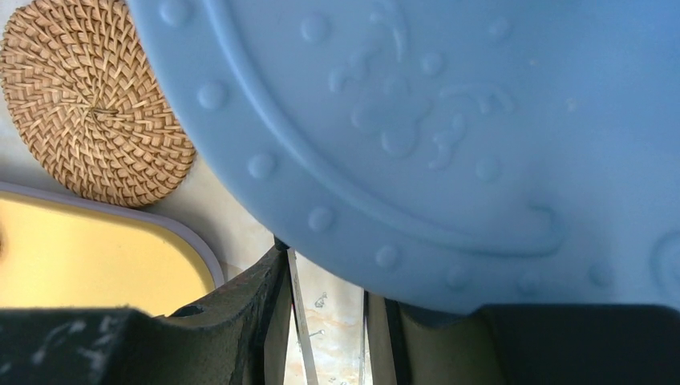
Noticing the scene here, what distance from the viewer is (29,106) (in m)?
0.164

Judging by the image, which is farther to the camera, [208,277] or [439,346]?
[208,277]

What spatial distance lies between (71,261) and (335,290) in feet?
0.481

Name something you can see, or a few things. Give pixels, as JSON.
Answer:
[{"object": "bottom tier", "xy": [449, 120]}]

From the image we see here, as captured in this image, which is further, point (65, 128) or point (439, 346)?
point (65, 128)

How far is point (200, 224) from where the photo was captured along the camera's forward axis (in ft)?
0.578

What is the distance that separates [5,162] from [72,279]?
2.83 inches

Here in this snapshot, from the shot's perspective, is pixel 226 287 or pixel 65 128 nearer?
pixel 226 287

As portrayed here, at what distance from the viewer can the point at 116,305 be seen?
0.194m

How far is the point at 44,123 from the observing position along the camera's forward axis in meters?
0.166

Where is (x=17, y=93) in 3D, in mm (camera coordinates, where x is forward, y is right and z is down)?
(163, -154, -48)

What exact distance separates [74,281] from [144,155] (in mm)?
94

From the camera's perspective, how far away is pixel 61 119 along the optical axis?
0.533 ft

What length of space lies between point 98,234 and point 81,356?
180 mm

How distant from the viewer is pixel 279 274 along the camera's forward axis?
0.335 ft

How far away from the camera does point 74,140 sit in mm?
165

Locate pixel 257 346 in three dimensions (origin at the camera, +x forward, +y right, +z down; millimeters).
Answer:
(72, -17, 32)

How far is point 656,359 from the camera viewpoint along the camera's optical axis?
0.031 meters
